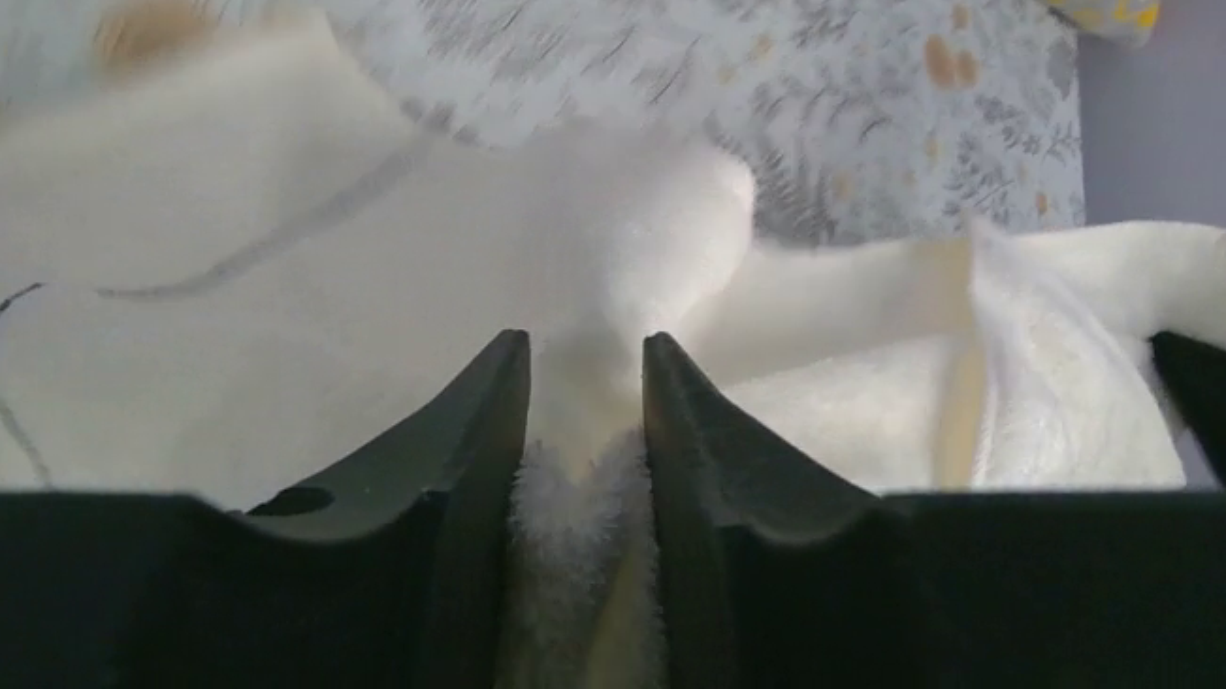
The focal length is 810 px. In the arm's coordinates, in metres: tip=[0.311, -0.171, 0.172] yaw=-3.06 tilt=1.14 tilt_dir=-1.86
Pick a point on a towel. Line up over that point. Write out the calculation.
Towel: pixel (159, 288)
Spot straight below the gripper: (305, 354)
Offset right in the picture: about -0.044 m
Offset up in the picture: about 0.020 m
Picture right, in the arm's axes = (cos(yaw), sin(yaw)) = (cos(-3.06), sin(-3.06)) = (-0.997, -0.082)
Picture up, in the arm's axes = (-sin(yaw), cos(yaw)) = (0.082, -0.997)
Move = offset right * picture right + offset up * picture up = -0.044 * (-0.997, -0.082) + 0.020 * (0.082, -0.997) = (0.046, -0.016) m
Target = tip + move = (0.311, -0.171) + (0.046, -0.016) = (0.357, -0.187) m
Distance to move = sqrt(0.046^2 + (-0.016)^2) = 0.049 m
Already lined up (within 0.02 m)? 0.049 >= 0.02, so no
